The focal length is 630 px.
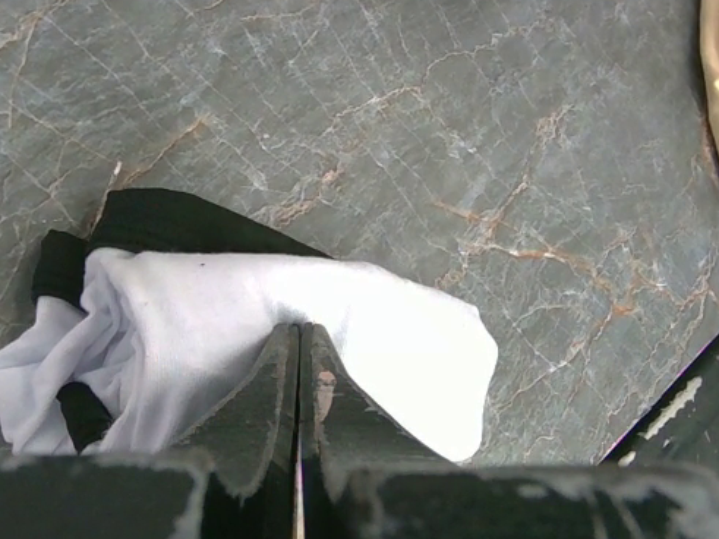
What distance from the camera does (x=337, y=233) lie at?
0.657 ft

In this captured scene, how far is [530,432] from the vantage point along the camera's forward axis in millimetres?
230

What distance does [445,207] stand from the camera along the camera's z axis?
0.740 feet

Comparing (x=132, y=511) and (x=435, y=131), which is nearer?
(x=132, y=511)

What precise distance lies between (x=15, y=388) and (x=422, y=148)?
0.149 meters

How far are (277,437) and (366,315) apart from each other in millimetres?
75

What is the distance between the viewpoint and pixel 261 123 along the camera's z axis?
19.2 centimetres

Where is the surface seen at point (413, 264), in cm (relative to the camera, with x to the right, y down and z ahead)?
(1.8, -0.2, 21.4)

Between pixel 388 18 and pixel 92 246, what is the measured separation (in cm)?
13.6

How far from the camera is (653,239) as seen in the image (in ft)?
0.935

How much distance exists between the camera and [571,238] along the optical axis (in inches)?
10.13

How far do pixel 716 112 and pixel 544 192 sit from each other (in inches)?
4.81

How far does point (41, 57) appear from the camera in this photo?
0.525 feet

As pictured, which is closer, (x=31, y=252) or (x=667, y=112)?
(x=31, y=252)

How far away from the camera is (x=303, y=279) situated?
146mm

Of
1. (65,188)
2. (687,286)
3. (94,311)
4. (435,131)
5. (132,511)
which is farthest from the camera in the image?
(687,286)

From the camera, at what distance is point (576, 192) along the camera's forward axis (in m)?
0.263

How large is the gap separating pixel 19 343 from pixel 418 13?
0.576 ft

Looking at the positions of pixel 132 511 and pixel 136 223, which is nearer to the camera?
pixel 132 511

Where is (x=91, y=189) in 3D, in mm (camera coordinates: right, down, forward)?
(-71, -21, 162)

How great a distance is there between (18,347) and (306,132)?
10.6 centimetres

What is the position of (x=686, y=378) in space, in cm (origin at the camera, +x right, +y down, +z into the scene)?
(14.0, 4.7, 28.5)

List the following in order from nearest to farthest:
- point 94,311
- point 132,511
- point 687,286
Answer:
point 132,511 → point 94,311 → point 687,286
